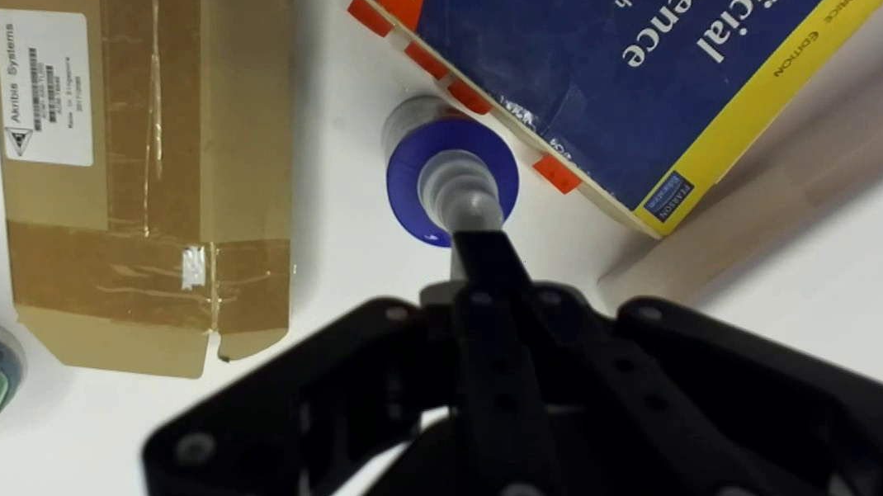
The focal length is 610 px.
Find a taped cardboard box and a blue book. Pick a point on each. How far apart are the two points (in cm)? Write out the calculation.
Taped cardboard box: at (141, 11), depth ~ 28.5 cm
Blue book: at (636, 21), depth ~ 31.2 cm
Offset across the image ~ 24.5 cm
Depth offset = 31.2 - 28.5 = 2.7 cm
Straight-line distance = sqrt(offset across the image**2 + depth offset**2) = sqrt(24.5**2 + 2.7**2) = 24.6 cm
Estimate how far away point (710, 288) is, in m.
0.279
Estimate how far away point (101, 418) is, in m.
0.399
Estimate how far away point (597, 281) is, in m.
0.377
